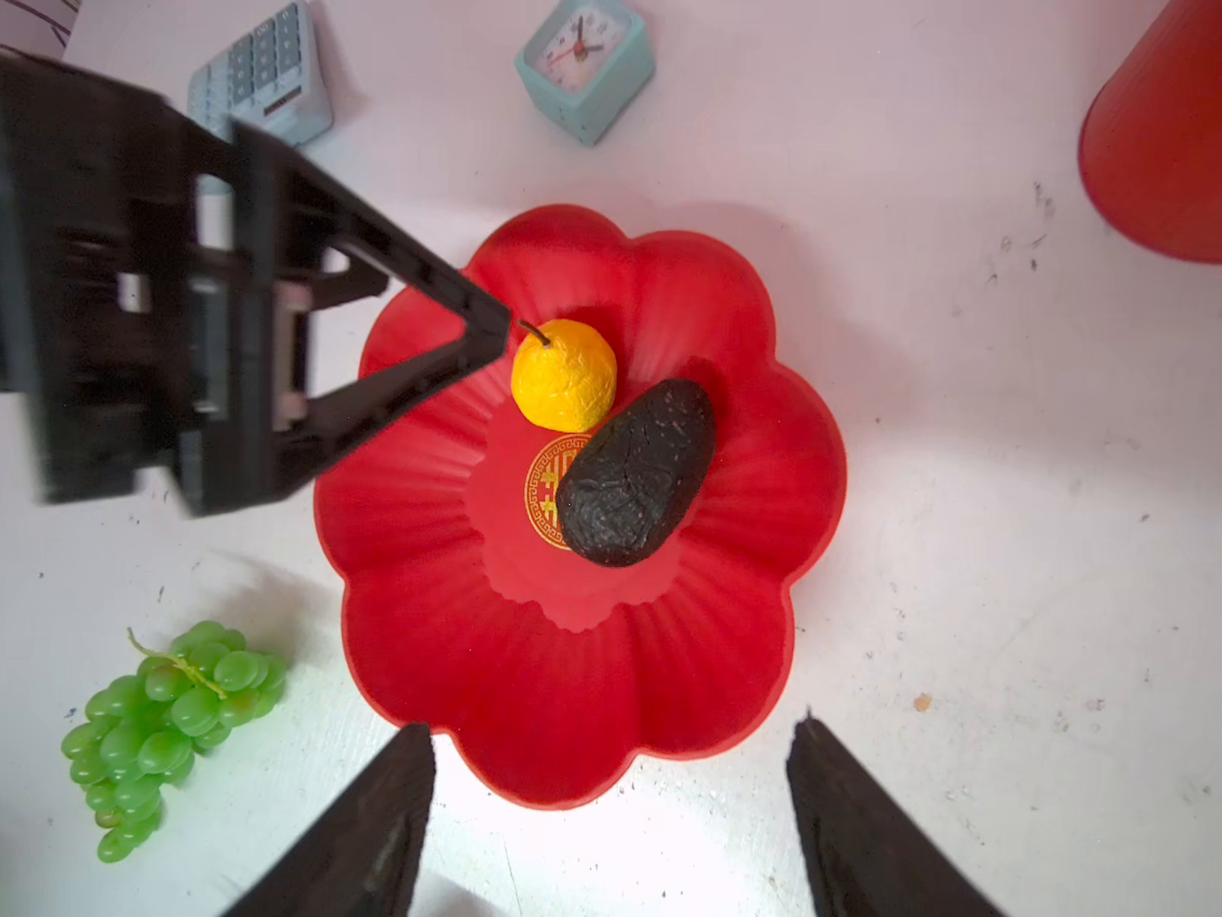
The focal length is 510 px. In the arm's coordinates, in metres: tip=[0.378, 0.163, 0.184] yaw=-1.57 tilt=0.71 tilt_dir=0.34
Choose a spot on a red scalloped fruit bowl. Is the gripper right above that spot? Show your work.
Red scalloped fruit bowl: pixel (572, 666)
Spot straight below the gripper: (700, 637)
Error right in the image ~ -0.067 m
Error up in the image ~ -0.016 m
Image right, in the arm's axes = (cos(yaw), sin(yaw)) = (cos(-1.57), sin(-1.57)) = (0.001, -1.000)
Image up, in the arm's axes = (-sin(yaw), cos(yaw)) = (1.000, 0.001)
Move = error right * image right + error up * image up = -0.067 * (0.001, -1.000) + (-0.016) * (1.000, 0.001) = (-0.016, 0.067) m
New position = tip + move = (0.378, 0.163) + (-0.016, 0.067) = (0.362, 0.230) m
Length of the move = sqrt((-0.016)**2 + 0.067**2) = 0.069 m
Lined up (within 0.02 m)? 0.069 >= 0.02, so no
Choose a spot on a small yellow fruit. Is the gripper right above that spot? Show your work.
Small yellow fruit: pixel (561, 374)
Spot straight below the gripper: (700, 637)
Error right in the image ~ -0.056 m
Error up in the image ~ 0.112 m
Image right, in the arm's axes = (cos(yaw), sin(yaw)) = (cos(-1.57), sin(-1.57)) = (0.001, -1.000)
Image up, in the arm's axes = (-sin(yaw), cos(yaw)) = (1.000, 0.001)
Move = error right * image right + error up * image up = -0.056 * (0.001, -1.000) + 0.112 * (1.000, 0.001) = (0.112, 0.056) m
New position = tip + move = (0.378, 0.163) + (0.112, 0.056) = (0.490, 0.219) m
Length of the move = sqrt(0.112**2 + 0.056**2) = 0.125 m
Lined up (within 0.02 m)? 0.125 >= 0.02, so no
